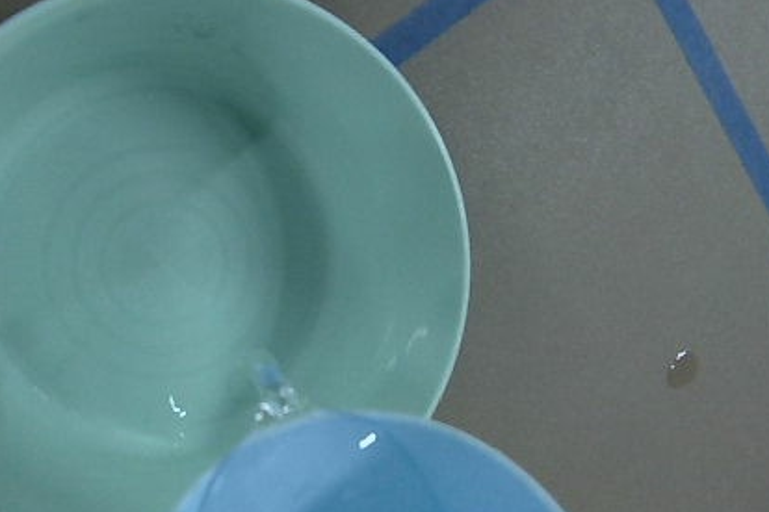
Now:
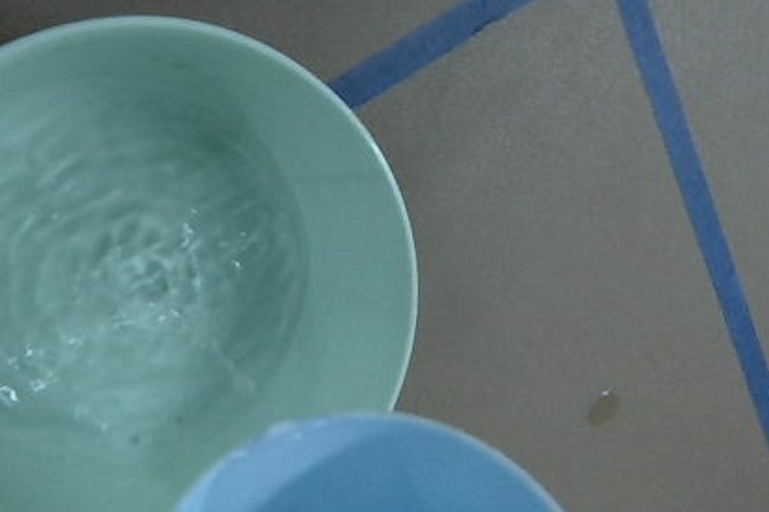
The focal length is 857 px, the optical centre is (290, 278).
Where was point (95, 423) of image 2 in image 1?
[155, 413]
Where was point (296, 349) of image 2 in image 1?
[349, 317]
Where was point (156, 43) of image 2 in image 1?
[176, 1]
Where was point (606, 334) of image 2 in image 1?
[672, 291]
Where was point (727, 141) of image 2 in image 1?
[767, 81]
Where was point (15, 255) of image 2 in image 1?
[61, 244]
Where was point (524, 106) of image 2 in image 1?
[552, 62]
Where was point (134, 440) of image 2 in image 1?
[196, 427]
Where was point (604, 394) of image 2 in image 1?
[680, 354]
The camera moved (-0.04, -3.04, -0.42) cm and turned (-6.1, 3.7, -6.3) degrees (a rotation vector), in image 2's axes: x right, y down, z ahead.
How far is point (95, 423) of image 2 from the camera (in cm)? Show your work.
Same point in image 1: (155, 413)
Lens distortion: small
Without the rotation = (155, 413) rotated by (6.1, -3.7, 6.3) degrees = (90, 303)
Shift in y = 303 - 423 = -120 px
Pixels from centre = 303 - 278 = 25 px
Depth = (focal length * move down - pixels from centre * move ahead) / shift = (857 * (-3.04) - 25 * (-0.42)) / (-120) = (-2605.28 - (-10.5)) / (-120) = -2594.78 / (-120) = 21.6 cm
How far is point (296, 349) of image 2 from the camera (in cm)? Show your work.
Same point in image 1: (349, 317)
Lens distortion: small
Without the rotation = (349, 317) rotated by (6.1, -3.7, 6.3) degrees = (294, 229)
Shift in y = 229 - 349 = -120 px
Pixels from centre = 229 - 278 = -49 px
Depth = (focal length * move down - pixels from centre * move ahead) / shift = (857 * (-3.04) - (-49) * (-0.42)) / (-120) = (-2605.28 - 20.58) / (-120) = -2625.86 / (-120) = 21.9 cm
